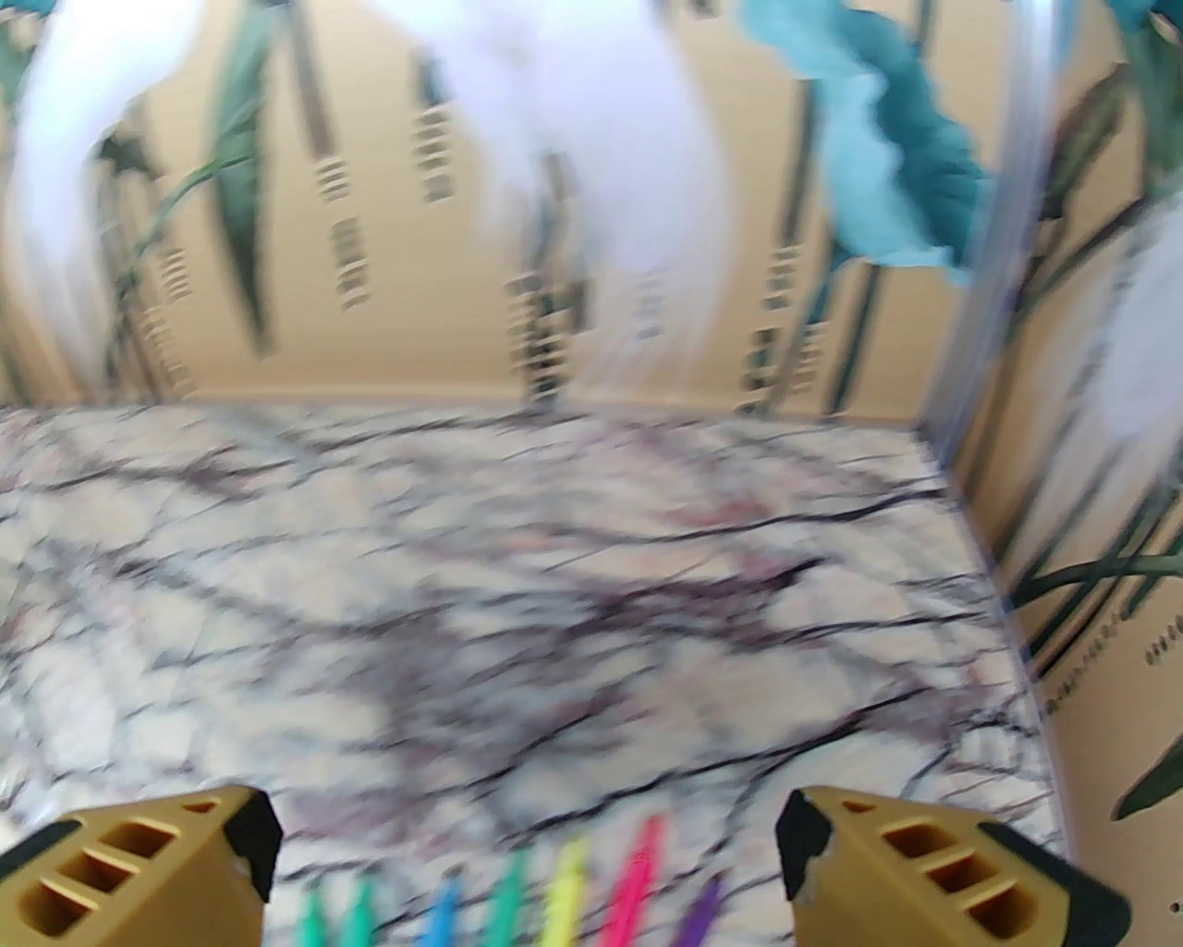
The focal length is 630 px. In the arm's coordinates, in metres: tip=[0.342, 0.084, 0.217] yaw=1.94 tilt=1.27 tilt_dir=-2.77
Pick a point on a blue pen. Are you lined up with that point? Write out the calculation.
Blue pen: pixel (441, 922)
Where the gripper would land if lowered vertically: (541, 910)
Offset right in the picture ≈ -0.047 m
Offset up in the picture ≈ -0.010 m
Picture right, in the arm's axes = (cos(yaw), sin(yaw)) = (cos(1.94), sin(1.94)) = (-0.361, 0.933)
Picture up, in the arm's axes = (-sin(yaw), cos(yaw)) = (-0.933, -0.361)
Move = offset right × picture right + offset up × picture up = -0.047 × (-0.361, 0.933) + (-0.010) × (-0.933, -0.361) = (0.026, -0.040) m
Goal = tip + move = (0.342, 0.084) + (0.026, -0.040) = (0.368, 0.044) m
Distance to move = √(0.026² + (-0.040)²) = 0.048 m
Lined up (within 0.02 m)? 0.048 ≥ 0.02, so no
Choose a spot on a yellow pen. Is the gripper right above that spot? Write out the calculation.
Yellow pen: pixel (565, 892)
Where the gripper would land if lowered vertically: (541, 910)
Offset right in the picture ≈ 0.011 m
Offset up in the picture ≈ 0.007 m
Picture right, in the arm's axes = (cos(yaw), sin(yaw)) = (cos(1.94), sin(1.94)) = (-0.361, 0.933)
Picture up, in the arm's axes = (-sin(yaw), cos(yaw)) = (-0.933, -0.361)
Move = offset right × picture right + offset up × picture up = 0.011 × (-0.361, 0.933) + 0.007 × (-0.933, -0.361) = (-0.011, 0.008) m
Goal = tip + move = (0.342, 0.084) + (-0.011, 0.008) = (0.331, 0.092) m
Distance to move = √((-0.011)² + 0.008²) = 0.014 m
Lined up (within 0.02 m)? 0.014 < 0.02, so yes
